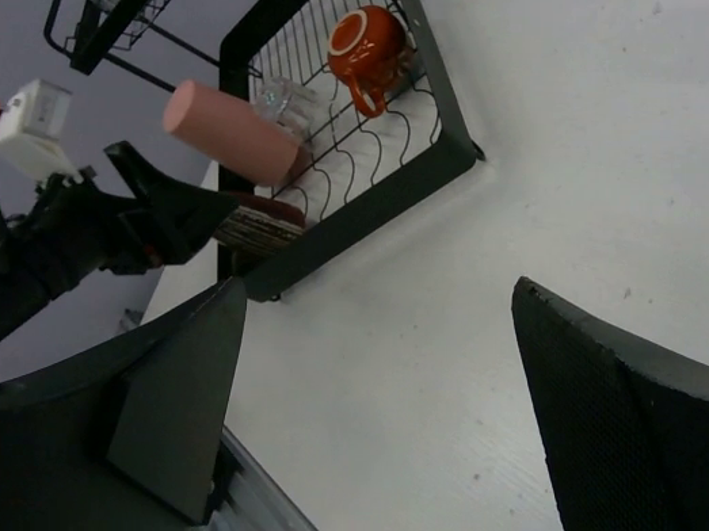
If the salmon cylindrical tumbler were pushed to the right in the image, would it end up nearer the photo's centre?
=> yes
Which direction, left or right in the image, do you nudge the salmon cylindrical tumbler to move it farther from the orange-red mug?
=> left
